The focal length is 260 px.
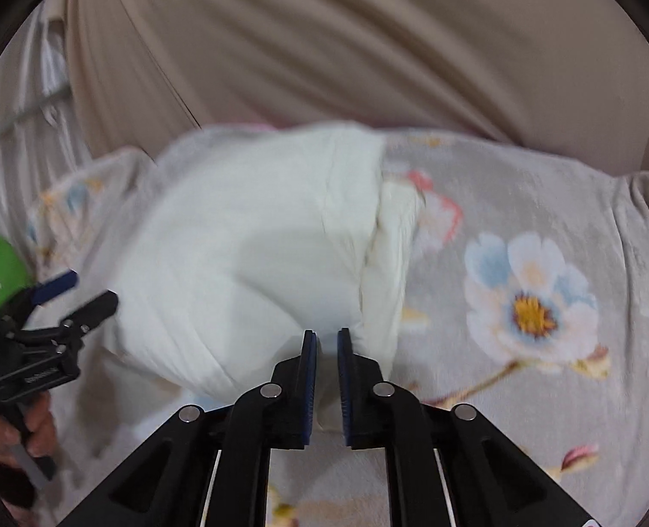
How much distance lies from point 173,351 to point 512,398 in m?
0.226

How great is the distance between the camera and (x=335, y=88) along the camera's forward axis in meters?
0.359

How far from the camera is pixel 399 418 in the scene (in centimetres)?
6.2

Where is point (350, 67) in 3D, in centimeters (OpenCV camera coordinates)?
(3.8, -29.8, 32.0)

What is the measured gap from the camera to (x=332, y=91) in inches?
14.39

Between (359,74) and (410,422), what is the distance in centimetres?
42.6

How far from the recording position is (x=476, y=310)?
0.620 feet

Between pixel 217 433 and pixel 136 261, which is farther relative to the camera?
pixel 136 261

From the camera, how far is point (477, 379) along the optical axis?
0.514ft

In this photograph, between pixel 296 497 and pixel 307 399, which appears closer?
pixel 307 399

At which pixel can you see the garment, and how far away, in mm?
[249, 252], 144 mm

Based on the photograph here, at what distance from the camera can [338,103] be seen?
1.256 ft

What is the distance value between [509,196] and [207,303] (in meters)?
0.314

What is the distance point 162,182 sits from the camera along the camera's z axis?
1.428ft

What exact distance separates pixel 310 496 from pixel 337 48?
1.646 feet

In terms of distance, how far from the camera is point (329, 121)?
416 mm

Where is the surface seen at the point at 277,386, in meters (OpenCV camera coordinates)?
(-0.015, 0.039, 0.077)

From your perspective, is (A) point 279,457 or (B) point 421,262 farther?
(B) point 421,262

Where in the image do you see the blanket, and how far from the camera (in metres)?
[541,372], 0.139 metres
